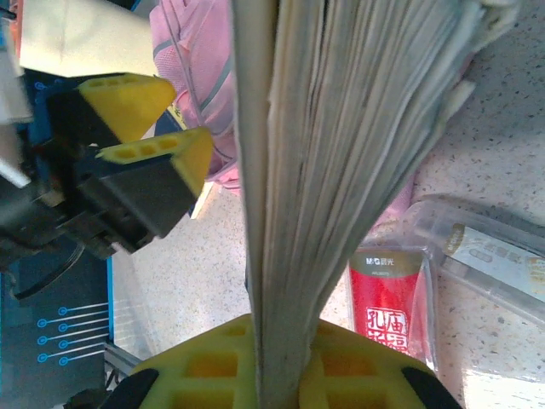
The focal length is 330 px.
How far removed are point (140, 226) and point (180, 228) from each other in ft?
1.075

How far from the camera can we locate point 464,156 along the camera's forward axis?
0.225 meters

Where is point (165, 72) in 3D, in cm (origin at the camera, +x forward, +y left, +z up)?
(42.8, 14.0, 17.4)

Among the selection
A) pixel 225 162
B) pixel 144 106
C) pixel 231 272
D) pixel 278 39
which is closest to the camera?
pixel 278 39

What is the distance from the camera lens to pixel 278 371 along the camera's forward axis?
61 millimetres

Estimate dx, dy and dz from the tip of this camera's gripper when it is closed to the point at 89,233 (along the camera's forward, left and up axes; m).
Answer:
(0.098, 0.107, 0.020)

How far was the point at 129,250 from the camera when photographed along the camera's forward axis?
0.669 feet

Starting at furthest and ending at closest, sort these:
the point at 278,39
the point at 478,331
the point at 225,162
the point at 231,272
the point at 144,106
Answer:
the point at 231,272 → the point at 225,162 → the point at 144,106 → the point at 478,331 → the point at 278,39

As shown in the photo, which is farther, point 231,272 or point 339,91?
point 231,272

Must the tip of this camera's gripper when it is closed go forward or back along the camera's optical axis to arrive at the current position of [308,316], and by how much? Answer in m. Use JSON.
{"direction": "back", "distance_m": 0.032}

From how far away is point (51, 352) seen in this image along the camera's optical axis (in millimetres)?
725

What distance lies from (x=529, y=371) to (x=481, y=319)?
35 mm

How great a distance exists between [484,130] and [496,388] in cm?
16.5

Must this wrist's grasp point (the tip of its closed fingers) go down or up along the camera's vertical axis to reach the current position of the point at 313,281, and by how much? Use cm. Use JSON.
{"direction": "up", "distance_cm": 2.1}

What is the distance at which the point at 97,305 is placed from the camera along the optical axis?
80.0 centimetres

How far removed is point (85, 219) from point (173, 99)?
4.76 inches

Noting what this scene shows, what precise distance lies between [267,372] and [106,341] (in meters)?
0.896

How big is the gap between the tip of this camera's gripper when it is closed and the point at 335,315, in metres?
0.225

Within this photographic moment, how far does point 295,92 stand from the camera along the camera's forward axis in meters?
0.051

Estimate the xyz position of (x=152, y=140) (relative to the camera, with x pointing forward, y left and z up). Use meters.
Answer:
(0.185, 0.067, 0.038)

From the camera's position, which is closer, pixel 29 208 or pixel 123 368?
pixel 29 208

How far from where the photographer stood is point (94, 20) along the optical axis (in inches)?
19.10

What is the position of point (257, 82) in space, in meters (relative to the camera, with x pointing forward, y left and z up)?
(0.050, 0.002, 0.019)

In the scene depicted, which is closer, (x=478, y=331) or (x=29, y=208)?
(x=29, y=208)

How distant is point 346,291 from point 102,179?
0.216 meters

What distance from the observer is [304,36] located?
0.049 meters

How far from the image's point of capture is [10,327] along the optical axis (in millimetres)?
683
